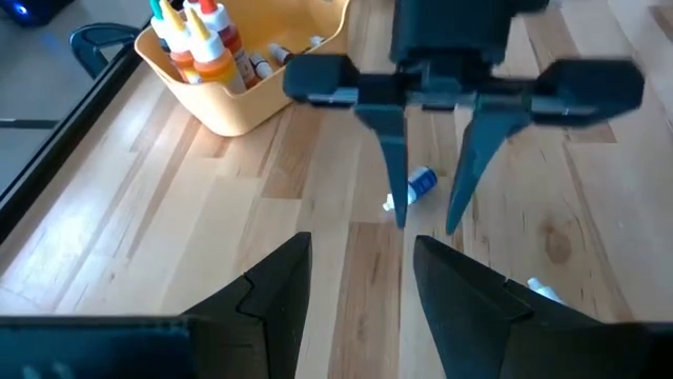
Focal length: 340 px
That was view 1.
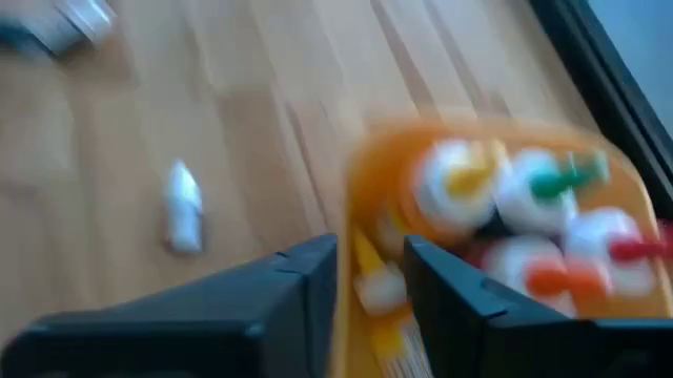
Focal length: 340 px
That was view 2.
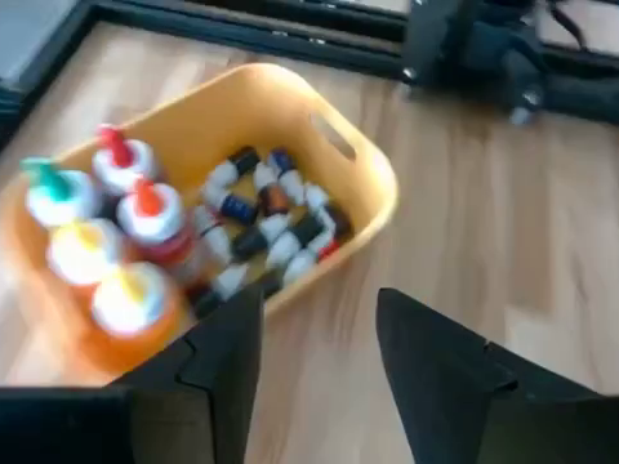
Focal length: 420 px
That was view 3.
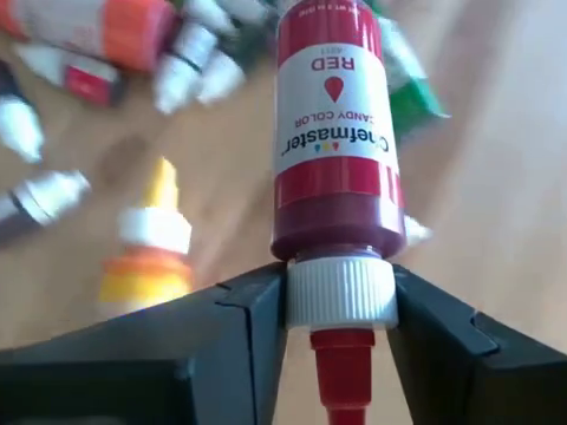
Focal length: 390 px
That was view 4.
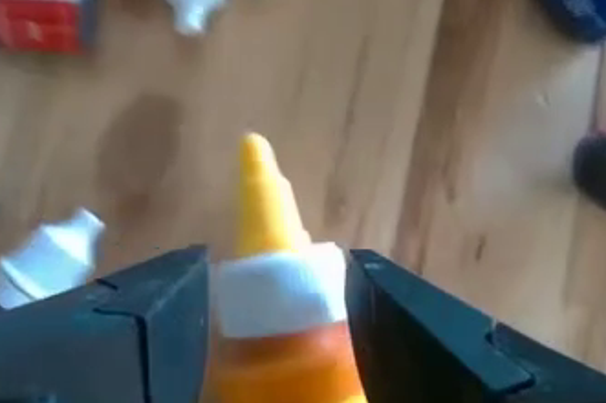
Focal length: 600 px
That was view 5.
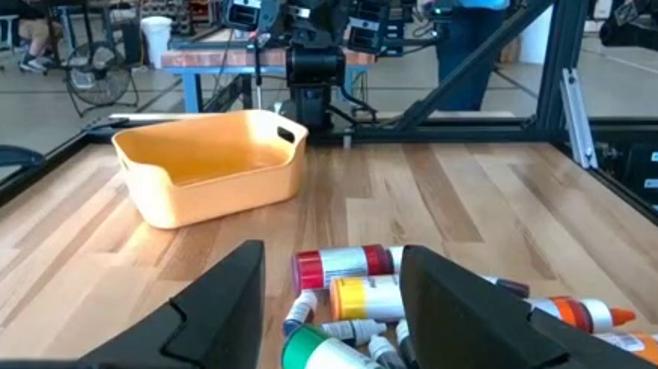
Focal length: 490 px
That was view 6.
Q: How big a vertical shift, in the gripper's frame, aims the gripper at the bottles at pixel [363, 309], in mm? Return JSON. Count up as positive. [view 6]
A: {"up_mm": -150}
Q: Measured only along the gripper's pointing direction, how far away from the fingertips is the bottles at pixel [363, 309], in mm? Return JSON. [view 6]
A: {"estimate_mm": 203}
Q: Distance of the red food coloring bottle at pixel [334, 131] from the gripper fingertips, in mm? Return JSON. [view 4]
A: {"estimate_mm": 41}
